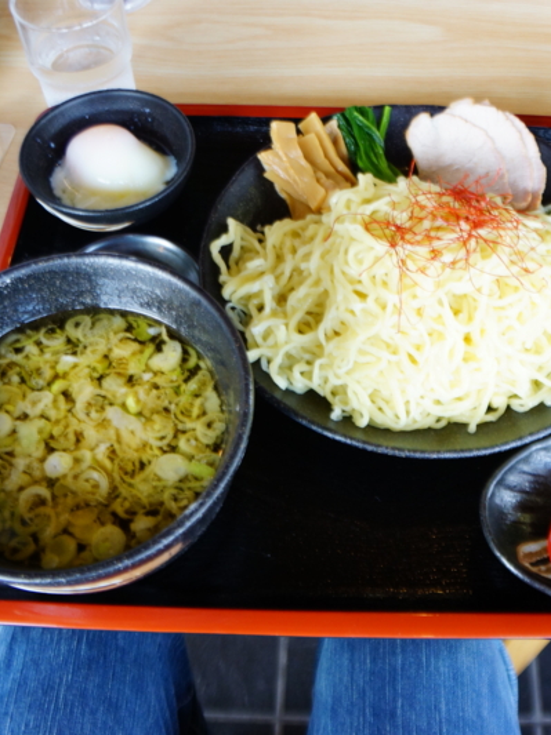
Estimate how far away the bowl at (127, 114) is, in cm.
49.0
